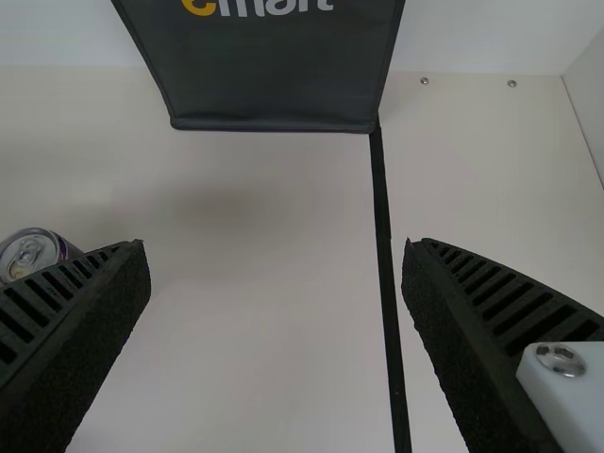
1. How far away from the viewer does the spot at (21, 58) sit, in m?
0.581 m
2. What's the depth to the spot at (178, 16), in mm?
385 mm
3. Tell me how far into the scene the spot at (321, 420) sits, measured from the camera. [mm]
385 mm
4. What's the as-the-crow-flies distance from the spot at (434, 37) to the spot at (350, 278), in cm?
37.7 cm
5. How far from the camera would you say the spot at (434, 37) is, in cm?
53.9 cm
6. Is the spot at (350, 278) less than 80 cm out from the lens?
yes
